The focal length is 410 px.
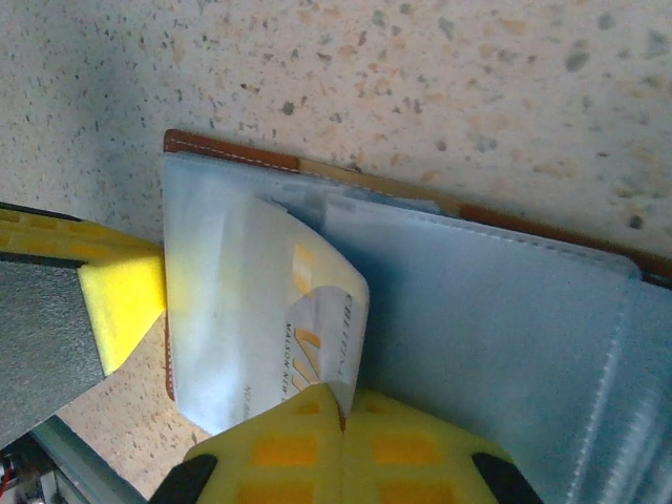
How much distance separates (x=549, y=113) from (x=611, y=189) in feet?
0.052

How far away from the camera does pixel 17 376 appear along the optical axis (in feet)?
0.348

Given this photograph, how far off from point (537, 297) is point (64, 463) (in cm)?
35.5

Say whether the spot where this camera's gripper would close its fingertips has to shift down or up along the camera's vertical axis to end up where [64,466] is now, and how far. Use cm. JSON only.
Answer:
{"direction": "down", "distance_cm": 11.9}

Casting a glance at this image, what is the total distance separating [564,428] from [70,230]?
0.476ft

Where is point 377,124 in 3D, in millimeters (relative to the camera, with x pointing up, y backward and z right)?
(28, -88, 9)

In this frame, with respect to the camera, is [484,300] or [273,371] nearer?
[484,300]

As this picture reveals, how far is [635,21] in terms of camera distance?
0.060 meters

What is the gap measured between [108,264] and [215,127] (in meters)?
0.050

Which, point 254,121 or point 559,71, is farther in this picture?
point 254,121

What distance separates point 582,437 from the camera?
7.0 centimetres

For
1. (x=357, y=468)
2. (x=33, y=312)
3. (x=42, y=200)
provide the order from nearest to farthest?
(x=357, y=468)
(x=33, y=312)
(x=42, y=200)

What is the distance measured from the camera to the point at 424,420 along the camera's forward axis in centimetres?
7.3

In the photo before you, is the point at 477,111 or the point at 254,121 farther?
the point at 254,121

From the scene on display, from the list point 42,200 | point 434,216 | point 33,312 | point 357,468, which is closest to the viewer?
point 357,468

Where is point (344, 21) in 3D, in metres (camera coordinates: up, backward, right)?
(0.050, -0.088, 0.002)

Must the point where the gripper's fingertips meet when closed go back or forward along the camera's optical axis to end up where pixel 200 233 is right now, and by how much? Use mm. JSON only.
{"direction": "forward", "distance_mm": 24}

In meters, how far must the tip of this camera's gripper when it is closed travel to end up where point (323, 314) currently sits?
0.023

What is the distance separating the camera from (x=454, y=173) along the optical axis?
0.264 feet

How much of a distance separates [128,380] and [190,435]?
0.049 metres

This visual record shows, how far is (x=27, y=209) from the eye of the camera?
135 mm

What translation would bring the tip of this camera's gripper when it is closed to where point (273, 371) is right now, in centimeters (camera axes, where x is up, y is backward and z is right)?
(0.4, -1.6, -1.8)

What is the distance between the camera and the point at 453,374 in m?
0.081

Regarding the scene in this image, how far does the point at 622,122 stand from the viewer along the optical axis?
0.063 metres

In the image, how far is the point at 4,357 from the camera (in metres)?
0.103

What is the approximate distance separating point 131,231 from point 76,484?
9.23 inches

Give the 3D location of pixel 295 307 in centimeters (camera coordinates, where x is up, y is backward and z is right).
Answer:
(-1.2, -9.8, -1.0)
